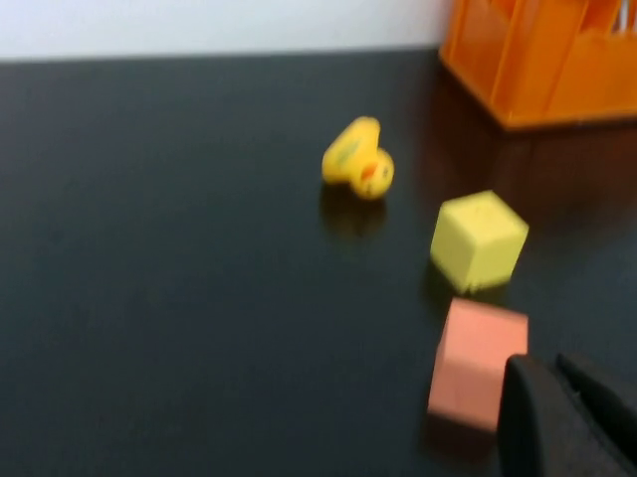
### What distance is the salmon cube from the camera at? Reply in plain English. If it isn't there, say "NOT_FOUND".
About 26.9 cm from the camera.

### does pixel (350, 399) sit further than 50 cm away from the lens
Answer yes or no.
no

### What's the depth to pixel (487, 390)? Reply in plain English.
The camera is 27.3 cm from pixel (487, 390).

